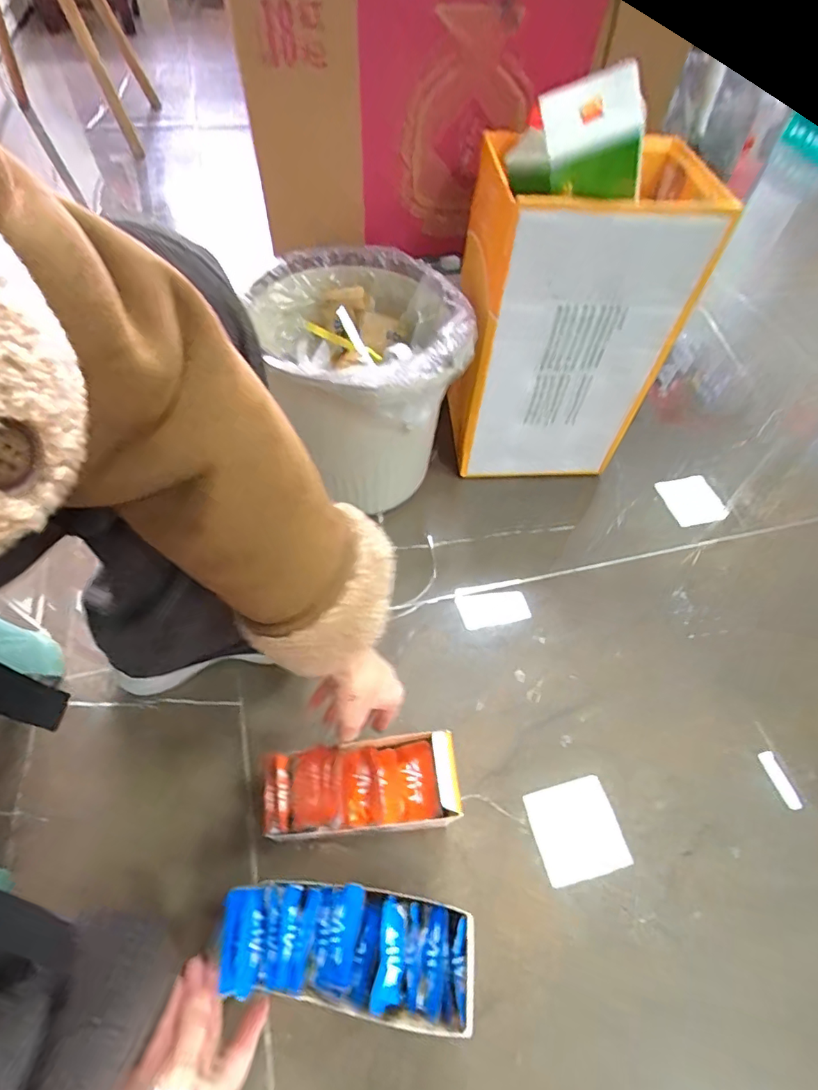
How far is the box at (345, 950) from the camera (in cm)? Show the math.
Endpoints: (218, 928), (473, 974)
Actual size ≈ 20.7 cm
Size in pixels = sqrt((473 - 218)^2 + (974 - 928)^2) = 259 px
Focal length ≈ 500 px
Distance from the camera = focal length * actual size / size in pixels = 500 * 20.7 / 259 = 40.0 cm
